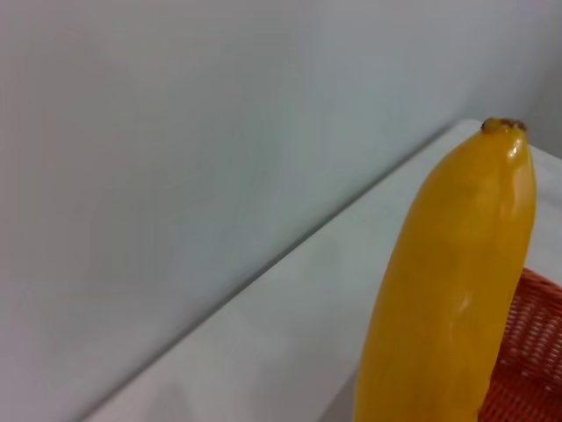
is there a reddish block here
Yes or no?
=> No.
Pixel x=50, y=408 closer than 600 millimetres to the lens? Yes or no?
=> Yes.
Locate the basket and estimate the distance from the camera (mm).
=> x=531, y=352, 489 millimetres
